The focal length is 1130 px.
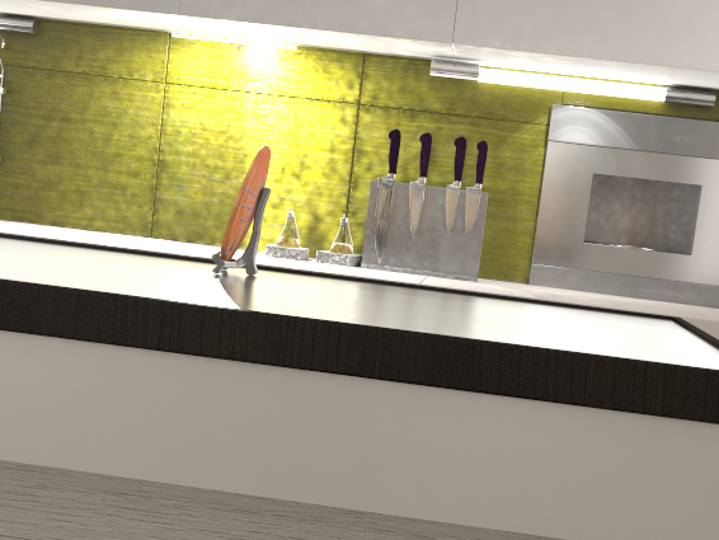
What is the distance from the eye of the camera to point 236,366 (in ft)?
3.89

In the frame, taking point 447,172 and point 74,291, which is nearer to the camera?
point 74,291

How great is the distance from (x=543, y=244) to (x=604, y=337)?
157cm

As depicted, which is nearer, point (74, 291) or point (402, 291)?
point (74, 291)

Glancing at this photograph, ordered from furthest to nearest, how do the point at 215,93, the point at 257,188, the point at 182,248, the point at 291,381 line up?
the point at 215,93 > the point at 182,248 > the point at 257,188 > the point at 291,381

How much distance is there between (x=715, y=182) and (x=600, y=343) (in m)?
1.72

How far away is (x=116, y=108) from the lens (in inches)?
120

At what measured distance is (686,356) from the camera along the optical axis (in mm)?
1265

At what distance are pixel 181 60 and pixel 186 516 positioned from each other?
184 cm

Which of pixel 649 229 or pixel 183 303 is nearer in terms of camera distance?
pixel 183 303

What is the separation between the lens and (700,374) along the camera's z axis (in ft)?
3.69

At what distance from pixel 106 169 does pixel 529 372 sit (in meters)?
2.13

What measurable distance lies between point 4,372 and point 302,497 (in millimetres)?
348

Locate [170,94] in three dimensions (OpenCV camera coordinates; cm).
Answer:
(-50, -46, 303)

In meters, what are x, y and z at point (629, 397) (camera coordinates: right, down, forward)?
(0.27, 0.13, 1.13)

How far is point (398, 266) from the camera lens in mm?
2832

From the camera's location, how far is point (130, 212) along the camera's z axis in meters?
3.06

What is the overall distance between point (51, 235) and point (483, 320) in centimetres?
158

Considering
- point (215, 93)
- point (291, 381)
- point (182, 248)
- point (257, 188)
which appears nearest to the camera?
point (291, 381)

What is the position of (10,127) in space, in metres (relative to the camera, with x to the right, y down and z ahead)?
(-0.94, -0.38, 3.08)

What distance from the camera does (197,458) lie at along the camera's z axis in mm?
1195

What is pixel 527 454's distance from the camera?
1154mm

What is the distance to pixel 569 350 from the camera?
1.20 metres
